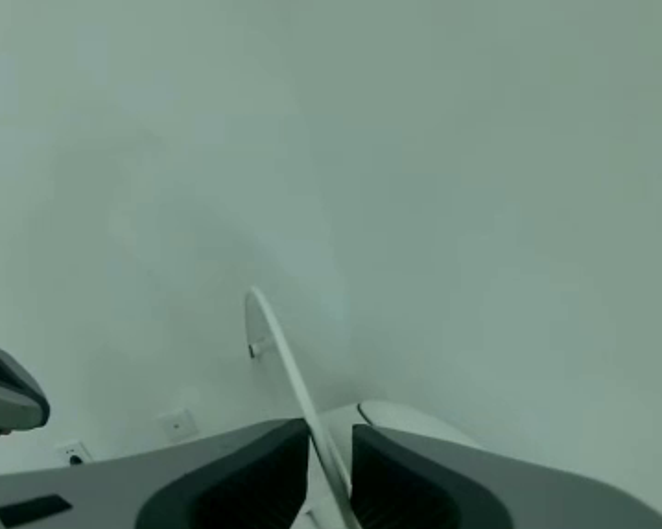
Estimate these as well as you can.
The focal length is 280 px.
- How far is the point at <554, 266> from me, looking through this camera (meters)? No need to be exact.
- 0.26 meters, roughly.
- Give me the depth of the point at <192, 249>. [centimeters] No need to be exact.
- I'd say 64 centimeters.
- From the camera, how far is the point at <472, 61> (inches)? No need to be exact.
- Roughly 11 inches.
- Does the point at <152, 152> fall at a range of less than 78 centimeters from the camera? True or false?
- True.
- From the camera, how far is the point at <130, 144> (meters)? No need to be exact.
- About 0.56 meters.
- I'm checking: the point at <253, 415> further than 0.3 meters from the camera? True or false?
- True.
